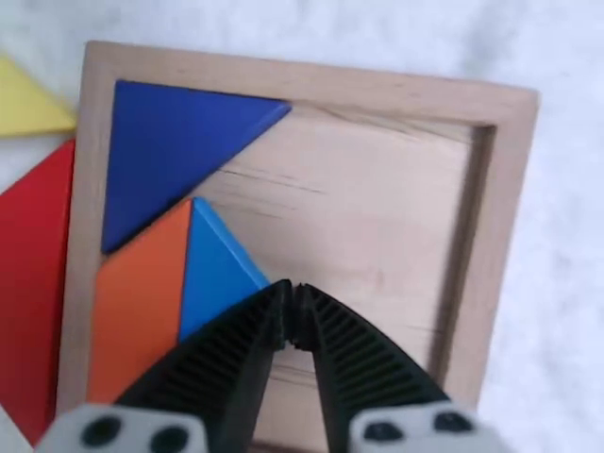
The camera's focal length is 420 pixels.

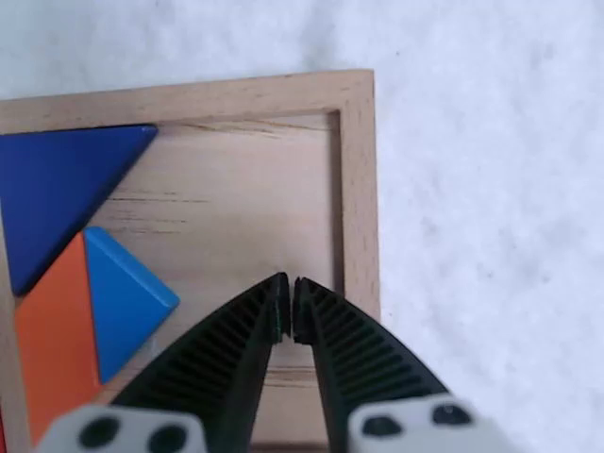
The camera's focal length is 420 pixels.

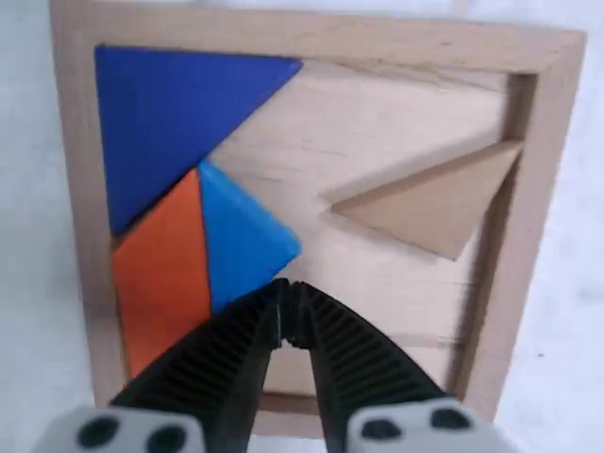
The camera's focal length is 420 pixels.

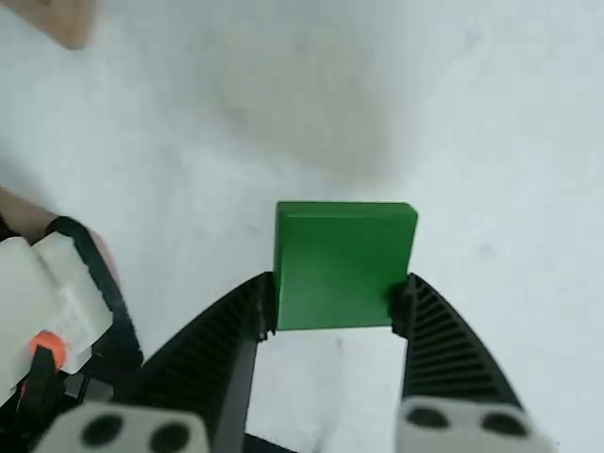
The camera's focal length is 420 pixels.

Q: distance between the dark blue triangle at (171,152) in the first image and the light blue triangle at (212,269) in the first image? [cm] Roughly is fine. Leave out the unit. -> 4
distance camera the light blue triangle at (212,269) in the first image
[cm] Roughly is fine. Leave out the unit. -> 12
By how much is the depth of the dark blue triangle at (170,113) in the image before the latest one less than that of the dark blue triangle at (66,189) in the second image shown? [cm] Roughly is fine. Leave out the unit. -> 2
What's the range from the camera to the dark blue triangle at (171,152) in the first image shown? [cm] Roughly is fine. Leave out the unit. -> 12
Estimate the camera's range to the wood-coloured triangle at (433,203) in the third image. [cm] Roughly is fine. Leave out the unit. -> 11
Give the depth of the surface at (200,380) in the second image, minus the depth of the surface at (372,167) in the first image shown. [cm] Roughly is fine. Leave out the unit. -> -4
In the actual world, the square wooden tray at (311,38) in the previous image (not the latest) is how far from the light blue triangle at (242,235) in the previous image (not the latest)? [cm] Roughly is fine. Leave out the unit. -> 5
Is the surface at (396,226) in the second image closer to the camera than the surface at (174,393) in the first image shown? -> no
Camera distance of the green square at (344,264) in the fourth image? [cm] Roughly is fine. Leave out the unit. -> 12
